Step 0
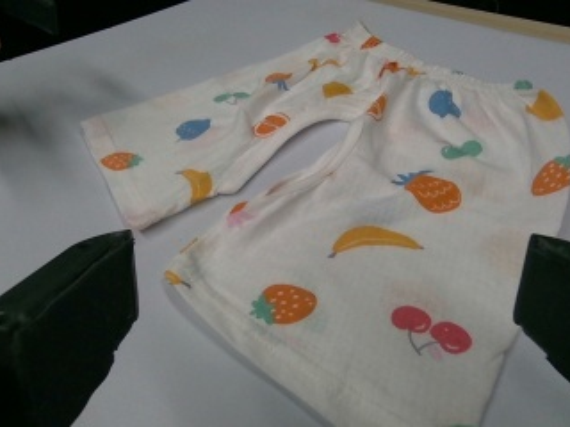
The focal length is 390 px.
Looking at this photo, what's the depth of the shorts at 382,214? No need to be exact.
8 inches
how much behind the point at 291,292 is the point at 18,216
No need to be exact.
3 inches
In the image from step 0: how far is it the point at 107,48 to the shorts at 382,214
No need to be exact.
16 inches
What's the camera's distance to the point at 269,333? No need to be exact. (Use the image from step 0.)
7 inches
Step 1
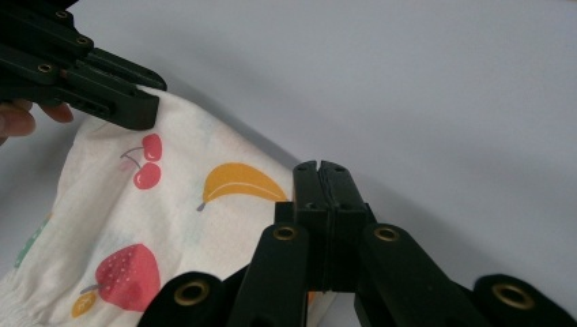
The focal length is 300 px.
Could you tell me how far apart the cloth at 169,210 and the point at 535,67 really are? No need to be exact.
8 inches
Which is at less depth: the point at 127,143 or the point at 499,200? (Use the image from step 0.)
the point at 499,200
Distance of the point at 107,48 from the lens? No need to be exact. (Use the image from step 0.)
18 inches
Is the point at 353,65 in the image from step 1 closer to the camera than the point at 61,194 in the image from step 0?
yes
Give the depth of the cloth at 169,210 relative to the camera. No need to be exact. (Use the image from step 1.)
5 inches
